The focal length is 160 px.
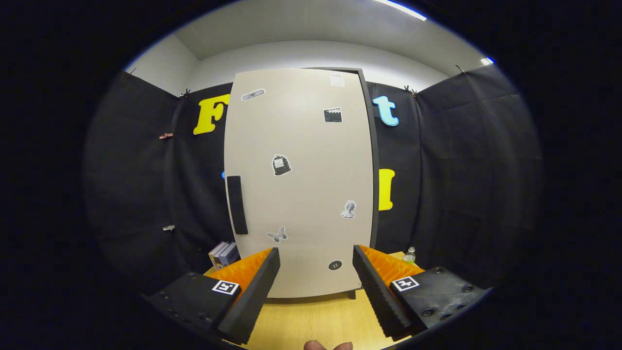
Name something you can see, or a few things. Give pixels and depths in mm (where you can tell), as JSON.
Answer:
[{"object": "wooden counter", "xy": [311, 321]}, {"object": "small clear bottle", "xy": [409, 255]}, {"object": "butterfly", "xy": [277, 235]}, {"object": "clapperboard", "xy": [333, 114], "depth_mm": 357}]

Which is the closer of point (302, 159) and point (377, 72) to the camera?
point (302, 159)

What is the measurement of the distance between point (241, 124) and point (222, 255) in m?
0.536

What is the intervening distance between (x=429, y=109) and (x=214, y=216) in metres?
1.765

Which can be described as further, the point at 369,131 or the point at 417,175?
the point at 417,175

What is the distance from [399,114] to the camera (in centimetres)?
99.2

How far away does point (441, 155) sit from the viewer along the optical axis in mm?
833

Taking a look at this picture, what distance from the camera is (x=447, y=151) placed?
0.773 m

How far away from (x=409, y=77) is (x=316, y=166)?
1593 mm

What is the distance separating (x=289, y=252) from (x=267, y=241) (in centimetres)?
6.4

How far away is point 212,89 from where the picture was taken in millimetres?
828

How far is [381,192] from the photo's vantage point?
1.018 meters

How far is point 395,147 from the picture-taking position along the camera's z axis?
39.56 inches

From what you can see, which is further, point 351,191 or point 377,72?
point 377,72

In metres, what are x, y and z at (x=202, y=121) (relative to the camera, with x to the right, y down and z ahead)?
(-0.785, -0.479, 0.830)

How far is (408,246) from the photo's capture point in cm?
107.8

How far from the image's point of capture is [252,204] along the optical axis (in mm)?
328

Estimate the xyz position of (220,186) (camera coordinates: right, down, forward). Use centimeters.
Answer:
(-58.8, 4.0, 86.7)
